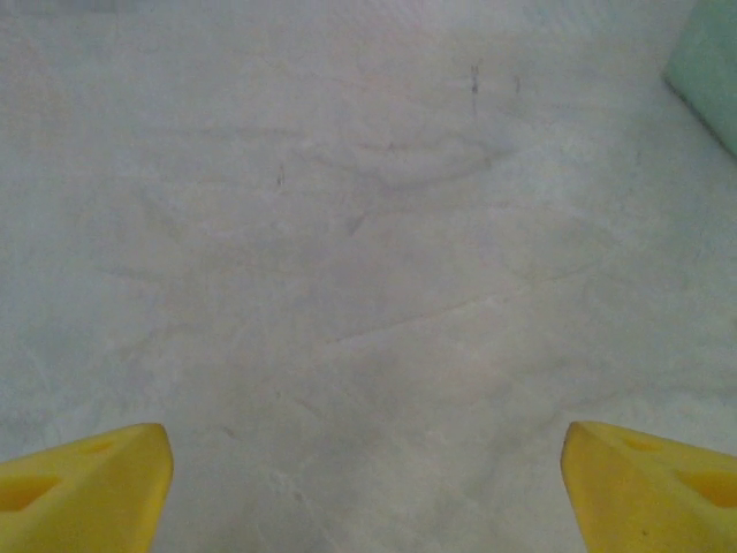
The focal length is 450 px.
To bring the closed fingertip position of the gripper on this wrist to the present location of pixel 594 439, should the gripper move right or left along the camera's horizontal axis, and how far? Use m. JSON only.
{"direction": "right", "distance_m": 0.041}

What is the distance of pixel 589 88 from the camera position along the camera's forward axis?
0.231m

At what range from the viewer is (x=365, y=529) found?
0.117 meters

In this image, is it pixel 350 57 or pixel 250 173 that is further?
pixel 350 57

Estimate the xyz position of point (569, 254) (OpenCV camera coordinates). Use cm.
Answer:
(7.8, -0.9, 16.9)

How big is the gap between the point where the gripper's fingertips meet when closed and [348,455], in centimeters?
3.9

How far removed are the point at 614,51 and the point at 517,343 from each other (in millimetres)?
203

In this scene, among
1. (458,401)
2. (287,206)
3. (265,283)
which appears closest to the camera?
(458,401)

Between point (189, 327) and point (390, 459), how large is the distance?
7.9cm

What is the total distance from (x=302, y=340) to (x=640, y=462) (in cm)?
10.1

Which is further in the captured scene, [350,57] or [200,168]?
[350,57]

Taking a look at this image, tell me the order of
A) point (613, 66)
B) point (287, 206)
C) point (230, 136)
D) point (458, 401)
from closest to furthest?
point (458, 401), point (287, 206), point (230, 136), point (613, 66)

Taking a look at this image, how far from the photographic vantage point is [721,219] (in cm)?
17.8

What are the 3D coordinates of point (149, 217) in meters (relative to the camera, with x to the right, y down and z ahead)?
(-0.086, -0.025, 0.182)

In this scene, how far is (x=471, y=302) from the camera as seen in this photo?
157 mm

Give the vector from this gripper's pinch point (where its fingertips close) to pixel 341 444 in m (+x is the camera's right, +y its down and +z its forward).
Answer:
(-0.007, 0.013, 0.037)

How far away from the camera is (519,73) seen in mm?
239

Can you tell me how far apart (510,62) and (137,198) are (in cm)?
20.3

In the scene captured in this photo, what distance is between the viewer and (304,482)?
124mm

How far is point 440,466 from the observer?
0.414 ft

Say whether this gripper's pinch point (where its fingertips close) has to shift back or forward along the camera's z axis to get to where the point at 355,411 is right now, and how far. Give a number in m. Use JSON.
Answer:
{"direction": "forward", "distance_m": 0.043}

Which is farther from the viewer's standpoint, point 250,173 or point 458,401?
point 250,173

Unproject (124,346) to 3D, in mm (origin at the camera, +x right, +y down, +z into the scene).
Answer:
(-79, 23, 149)

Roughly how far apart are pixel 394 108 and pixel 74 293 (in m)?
0.161

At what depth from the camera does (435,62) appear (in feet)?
0.805

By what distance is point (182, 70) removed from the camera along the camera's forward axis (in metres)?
0.245
